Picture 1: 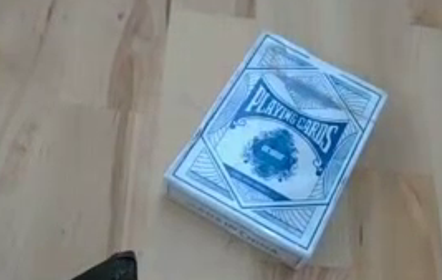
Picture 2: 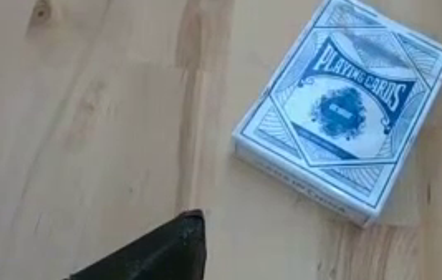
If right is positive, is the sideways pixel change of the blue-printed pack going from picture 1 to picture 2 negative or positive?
Positive
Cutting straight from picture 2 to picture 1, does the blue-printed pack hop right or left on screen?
Left
